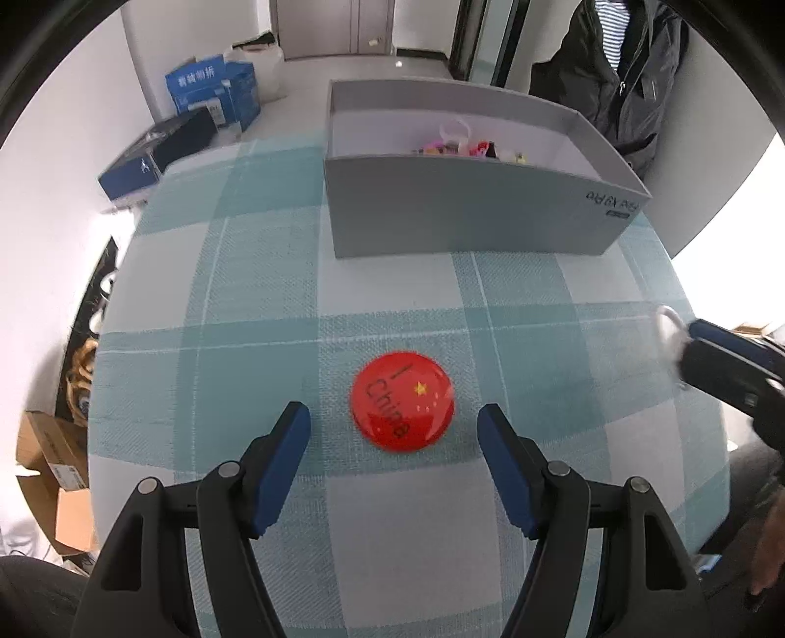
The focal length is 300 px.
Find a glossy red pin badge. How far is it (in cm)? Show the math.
Position in the image: (403, 401)
Opposite edges: (349, 402), (455, 402)
Size in pixels = 455 - 349 = 106 px
Actual size ~ 4.4 cm
Depth = focal length * actual size / size in pixels = 300 * 4.4 / 106 = 12.5 cm
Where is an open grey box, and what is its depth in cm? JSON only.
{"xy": [471, 206], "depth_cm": 12.8}
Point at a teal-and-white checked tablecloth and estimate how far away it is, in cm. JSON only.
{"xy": [255, 275], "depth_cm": 14.6}
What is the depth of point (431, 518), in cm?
10.9
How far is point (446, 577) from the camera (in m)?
0.10
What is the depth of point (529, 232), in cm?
14.8
